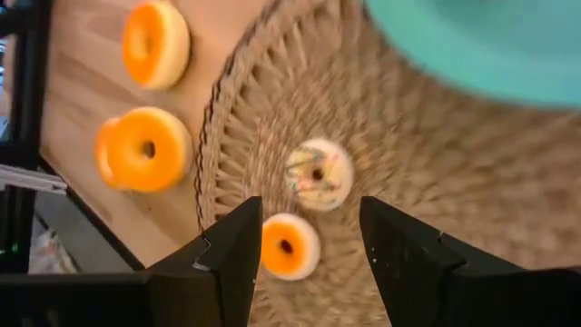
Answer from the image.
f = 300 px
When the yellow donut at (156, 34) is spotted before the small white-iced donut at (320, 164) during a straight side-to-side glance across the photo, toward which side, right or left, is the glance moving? Right
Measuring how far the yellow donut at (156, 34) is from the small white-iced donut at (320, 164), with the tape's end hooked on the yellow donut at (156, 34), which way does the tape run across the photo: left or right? Right
